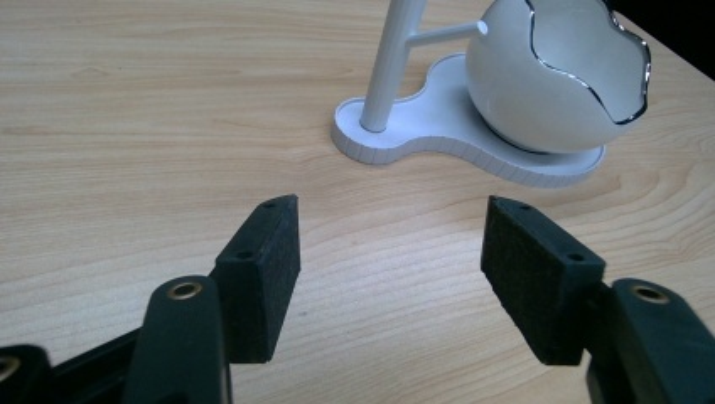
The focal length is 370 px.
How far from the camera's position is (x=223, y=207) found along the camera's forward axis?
0.708ft

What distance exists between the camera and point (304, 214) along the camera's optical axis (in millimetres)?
225

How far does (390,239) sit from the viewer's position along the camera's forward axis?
0.227 metres

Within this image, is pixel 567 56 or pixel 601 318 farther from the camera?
pixel 567 56

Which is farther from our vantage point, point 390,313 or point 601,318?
point 390,313

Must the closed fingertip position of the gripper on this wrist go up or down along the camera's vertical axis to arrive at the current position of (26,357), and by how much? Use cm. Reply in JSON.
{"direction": "down", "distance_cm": 1.7}

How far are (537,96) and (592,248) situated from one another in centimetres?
11.7

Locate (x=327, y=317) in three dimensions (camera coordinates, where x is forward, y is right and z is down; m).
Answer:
(0.189, -0.014, 0.060)

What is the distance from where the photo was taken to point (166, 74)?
276mm

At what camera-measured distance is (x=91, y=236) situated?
0.189 metres

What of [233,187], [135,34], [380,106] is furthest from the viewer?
[135,34]

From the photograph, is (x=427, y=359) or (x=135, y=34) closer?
(x=427, y=359)

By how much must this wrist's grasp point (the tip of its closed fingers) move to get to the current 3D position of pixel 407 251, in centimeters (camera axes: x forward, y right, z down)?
(11.2, 2.1, 2.4)

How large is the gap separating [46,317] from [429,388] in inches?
7.10

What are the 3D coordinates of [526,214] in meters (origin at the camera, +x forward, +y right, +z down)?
(0.089, 0.042, 0.003)

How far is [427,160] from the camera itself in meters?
0.278

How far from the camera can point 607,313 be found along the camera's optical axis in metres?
0.065

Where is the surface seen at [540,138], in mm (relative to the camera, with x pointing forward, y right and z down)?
(253, 129, -44)

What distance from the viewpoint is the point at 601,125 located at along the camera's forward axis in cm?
23.2

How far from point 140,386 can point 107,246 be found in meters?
0.172

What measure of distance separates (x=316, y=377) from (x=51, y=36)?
1.034 ft

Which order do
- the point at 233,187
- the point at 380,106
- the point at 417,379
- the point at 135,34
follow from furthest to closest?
the point at 135,34 → the point at 380,106 → the point at 233,187 → the point at 417,379

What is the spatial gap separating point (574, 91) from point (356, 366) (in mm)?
201

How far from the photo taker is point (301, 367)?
0.566 ft

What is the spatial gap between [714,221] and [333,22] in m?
0.388

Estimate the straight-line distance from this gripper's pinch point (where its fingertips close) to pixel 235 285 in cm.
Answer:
5.4

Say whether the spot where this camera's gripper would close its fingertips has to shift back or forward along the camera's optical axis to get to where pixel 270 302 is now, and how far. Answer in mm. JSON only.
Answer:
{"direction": "back", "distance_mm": 36}
